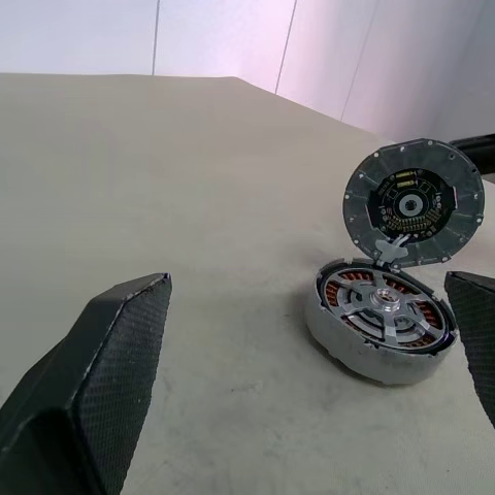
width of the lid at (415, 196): 0.089 metres
